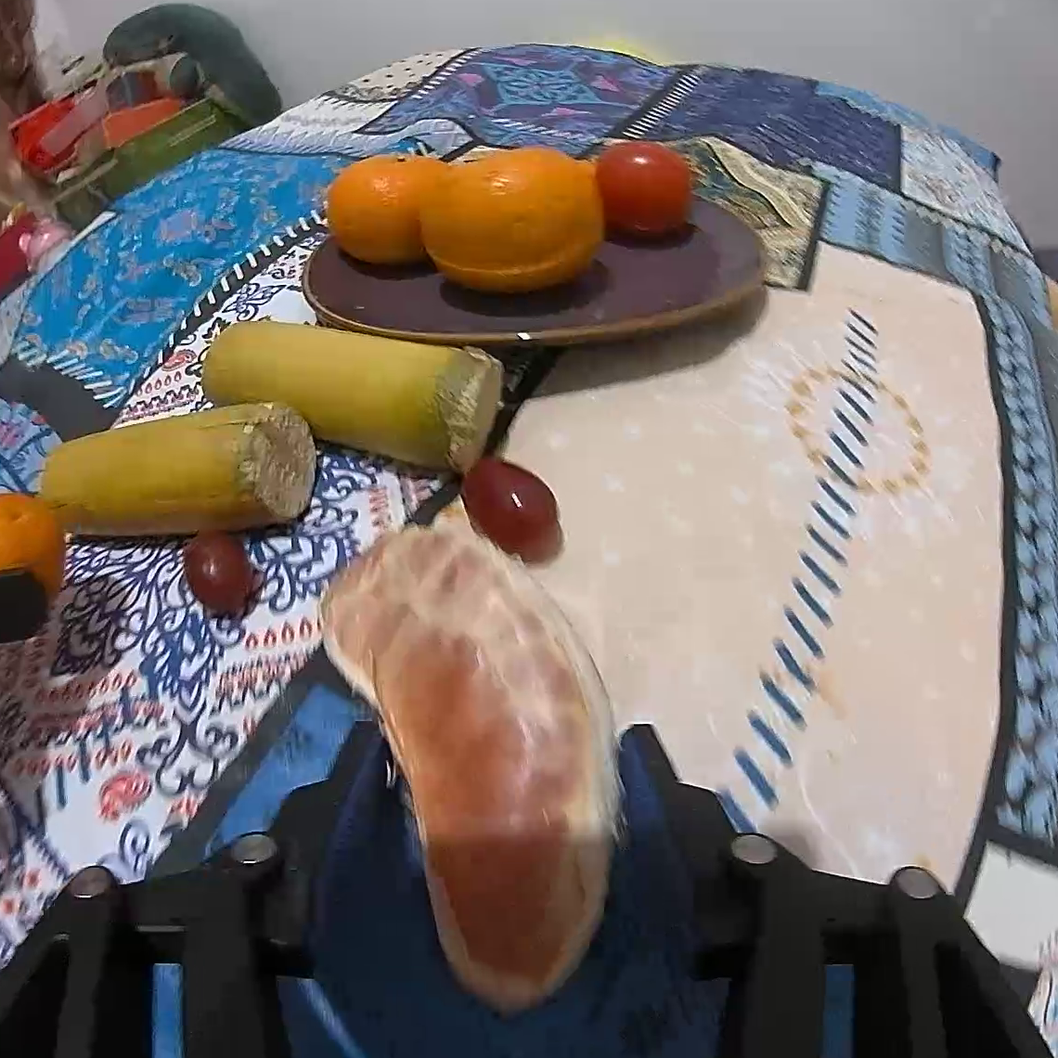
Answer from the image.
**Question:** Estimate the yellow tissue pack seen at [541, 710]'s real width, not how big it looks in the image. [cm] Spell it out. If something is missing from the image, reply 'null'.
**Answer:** null

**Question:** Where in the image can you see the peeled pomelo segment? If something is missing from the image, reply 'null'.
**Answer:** [488, 757]

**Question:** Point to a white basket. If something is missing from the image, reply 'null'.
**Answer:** null

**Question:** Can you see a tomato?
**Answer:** Yep.

